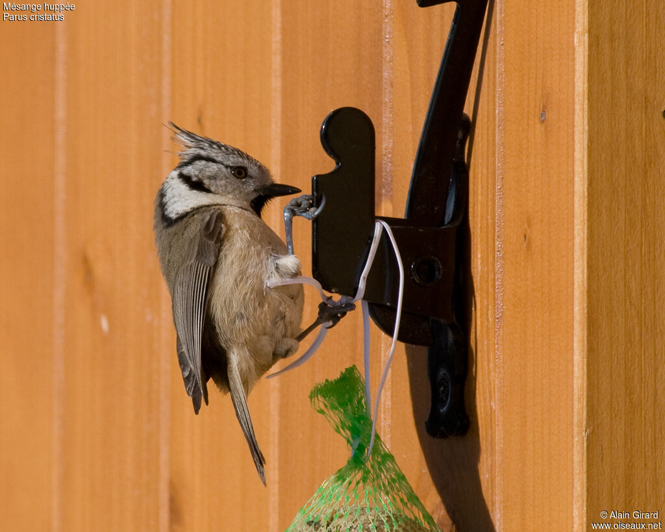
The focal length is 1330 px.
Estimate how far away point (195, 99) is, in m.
0.568
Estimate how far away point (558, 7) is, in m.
0.396
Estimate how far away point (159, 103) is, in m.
0.586
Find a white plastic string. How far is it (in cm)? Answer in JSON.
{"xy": [364, 319], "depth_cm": 42.9}
